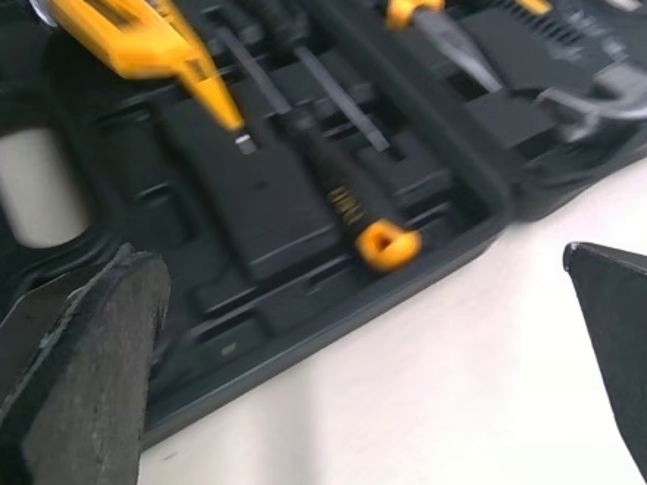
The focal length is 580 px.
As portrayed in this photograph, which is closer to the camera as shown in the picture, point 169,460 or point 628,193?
point 169,460

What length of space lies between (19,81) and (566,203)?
0.817ft

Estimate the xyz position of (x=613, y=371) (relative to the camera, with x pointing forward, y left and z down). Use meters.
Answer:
(0.088, -0.045, 0.020)

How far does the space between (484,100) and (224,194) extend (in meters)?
0.13

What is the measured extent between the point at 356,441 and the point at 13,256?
0.437 feet

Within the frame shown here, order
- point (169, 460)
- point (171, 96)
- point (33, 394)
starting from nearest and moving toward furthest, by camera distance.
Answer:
point (33, 394), point (169, 460), point (171, 96)

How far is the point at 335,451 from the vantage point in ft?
0.66

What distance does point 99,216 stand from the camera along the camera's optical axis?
0.706 ft

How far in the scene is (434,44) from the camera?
28.8 centimetres

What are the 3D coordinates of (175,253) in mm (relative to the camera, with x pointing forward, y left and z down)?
(222, 57, 4)

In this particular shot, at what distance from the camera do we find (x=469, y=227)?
0.794ft

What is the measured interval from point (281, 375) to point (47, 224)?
0.11 metres

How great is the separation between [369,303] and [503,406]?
6.4cm

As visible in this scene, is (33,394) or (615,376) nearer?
(33,394)

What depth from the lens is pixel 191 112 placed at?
0.824ft

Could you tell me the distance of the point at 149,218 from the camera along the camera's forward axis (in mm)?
228

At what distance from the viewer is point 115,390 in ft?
0.25

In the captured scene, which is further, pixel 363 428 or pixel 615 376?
pixel 363 428

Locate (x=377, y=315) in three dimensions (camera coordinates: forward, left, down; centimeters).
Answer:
(22.0, -2.0, 2.7)

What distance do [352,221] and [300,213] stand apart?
0.83 inches

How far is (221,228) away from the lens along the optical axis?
22.8 cm

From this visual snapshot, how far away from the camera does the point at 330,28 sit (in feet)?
0.94

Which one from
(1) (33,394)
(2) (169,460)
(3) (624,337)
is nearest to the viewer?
(1) (33,394)
